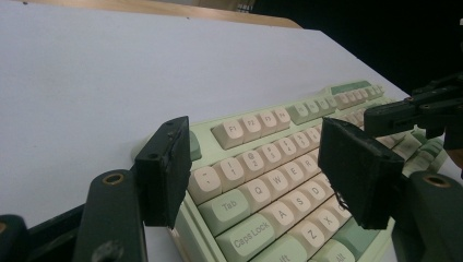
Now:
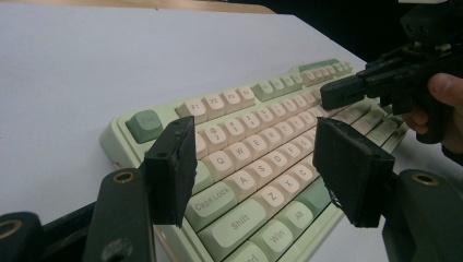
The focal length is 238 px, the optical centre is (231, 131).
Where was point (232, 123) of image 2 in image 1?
[269, 149]
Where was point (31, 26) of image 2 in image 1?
[69, 30]
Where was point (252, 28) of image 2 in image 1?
[281, 43]
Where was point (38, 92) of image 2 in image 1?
[73, 99]
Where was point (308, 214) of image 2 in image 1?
[350, 258]
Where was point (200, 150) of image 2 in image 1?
[238, 177]
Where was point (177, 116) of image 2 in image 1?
[213, 136]
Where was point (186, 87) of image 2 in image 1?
[216, 102]
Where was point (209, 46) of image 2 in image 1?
[238, 59]
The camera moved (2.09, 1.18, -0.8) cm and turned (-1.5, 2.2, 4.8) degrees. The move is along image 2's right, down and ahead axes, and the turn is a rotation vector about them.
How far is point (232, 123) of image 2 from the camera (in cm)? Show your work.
In image 1: (269, 149)
Lens distortion: small
Without the rotation = (269, 149) rotated by (1.5, -2.2, -4.8) degrees = (261, 140)
Parallax in x = 261 - 232 = 29 px
Pixels from centre = 261 - 231 = 30 px
Depth = (focal length * move right - pixels from centre * move ahead) / parallax = (238 * 2.09 - 30 * (-0.8)) / 29 = (497.42 - (-24)) / 29 = 521.42 / 29 = 18.0 cm
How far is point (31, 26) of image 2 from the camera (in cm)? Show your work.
In image 1: (69, 30)
Lens distortion: small
Without the rotation = (69, 30) rotated by (1.5, -2.2, -4.8) degrees = (45, 34)
Parallax in x = 45 - 31 = 14 px
Pixels from centre = 45 - 231 = -186 px
Depth = (focal length * move right - pixels from centre * move ahead) / parallax = (238 * 2.09 - (-186) * (-0.8)) / 14 = (497.42 - 148.8) / 14 = 348.62 / 14 = 24.9 cm
